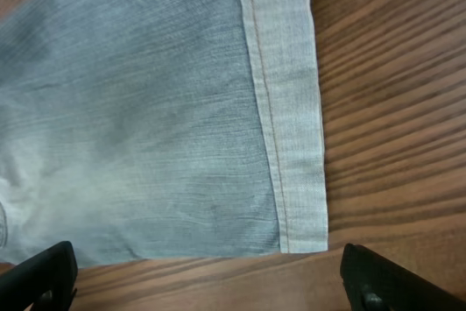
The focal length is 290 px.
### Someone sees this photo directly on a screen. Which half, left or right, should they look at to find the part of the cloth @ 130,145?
left

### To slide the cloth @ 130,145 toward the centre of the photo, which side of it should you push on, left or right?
left

